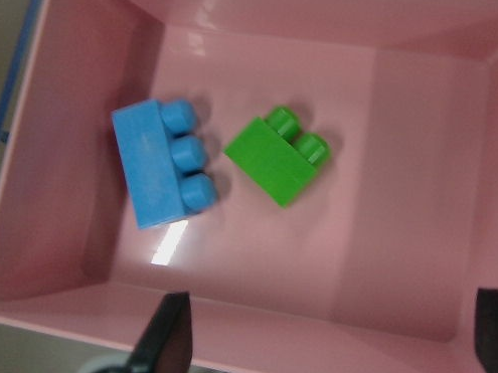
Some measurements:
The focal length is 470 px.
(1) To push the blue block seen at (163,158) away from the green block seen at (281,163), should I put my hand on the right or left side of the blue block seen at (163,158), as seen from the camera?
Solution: right
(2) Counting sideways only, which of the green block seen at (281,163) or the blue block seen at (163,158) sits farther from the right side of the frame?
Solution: the blue block
